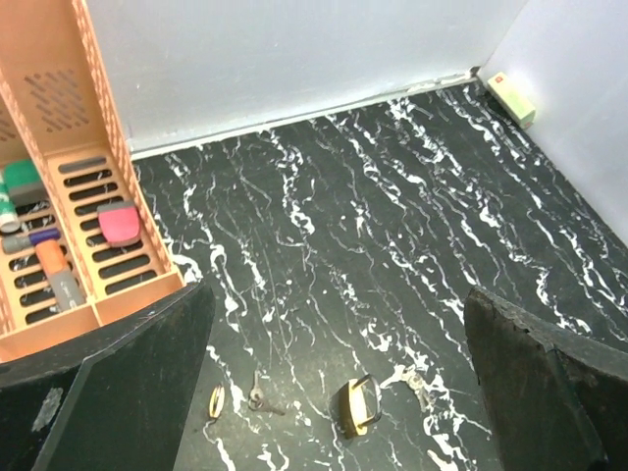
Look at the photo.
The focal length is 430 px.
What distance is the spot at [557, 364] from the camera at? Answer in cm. 8.1
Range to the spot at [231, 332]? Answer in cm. 51.1
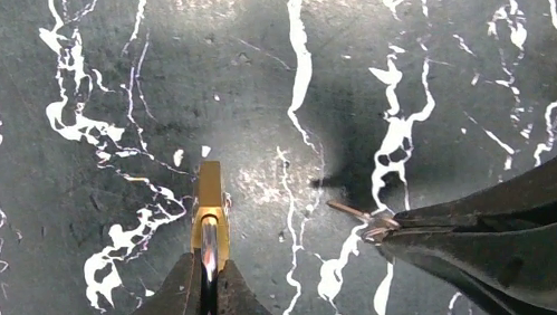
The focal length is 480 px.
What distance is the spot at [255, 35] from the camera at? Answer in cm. 19.7
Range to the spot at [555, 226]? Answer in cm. 11.2
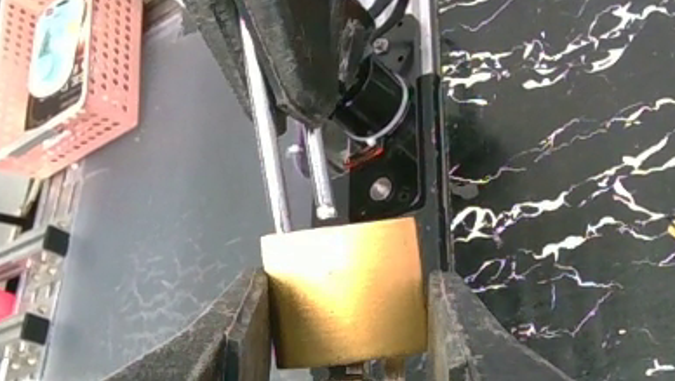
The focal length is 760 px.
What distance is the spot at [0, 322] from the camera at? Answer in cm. 87.6
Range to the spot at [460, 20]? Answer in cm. 64.4
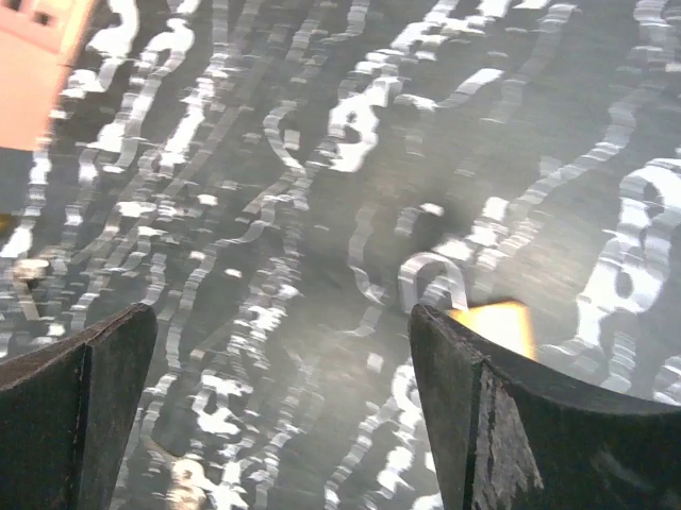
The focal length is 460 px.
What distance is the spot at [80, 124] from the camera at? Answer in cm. 29.8
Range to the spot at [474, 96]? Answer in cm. 25.2
